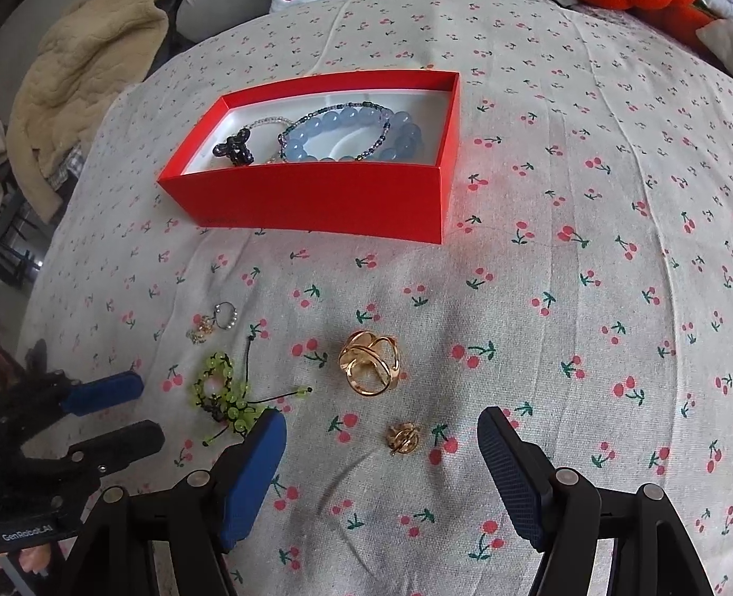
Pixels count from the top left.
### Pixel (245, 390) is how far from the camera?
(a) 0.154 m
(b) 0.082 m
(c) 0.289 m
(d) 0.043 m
a

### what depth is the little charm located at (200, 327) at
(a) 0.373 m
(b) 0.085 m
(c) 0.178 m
c

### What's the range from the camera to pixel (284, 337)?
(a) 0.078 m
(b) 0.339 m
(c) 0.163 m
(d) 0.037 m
c

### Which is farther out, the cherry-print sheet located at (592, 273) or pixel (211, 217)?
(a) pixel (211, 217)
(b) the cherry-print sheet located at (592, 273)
a

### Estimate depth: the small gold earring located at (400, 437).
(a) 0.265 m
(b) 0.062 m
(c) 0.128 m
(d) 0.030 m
c

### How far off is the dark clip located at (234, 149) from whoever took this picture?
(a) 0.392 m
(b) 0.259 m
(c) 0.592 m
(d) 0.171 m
d

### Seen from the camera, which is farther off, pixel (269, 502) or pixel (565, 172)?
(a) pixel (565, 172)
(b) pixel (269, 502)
a

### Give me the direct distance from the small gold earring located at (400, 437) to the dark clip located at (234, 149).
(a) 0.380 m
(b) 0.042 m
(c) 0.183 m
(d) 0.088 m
c

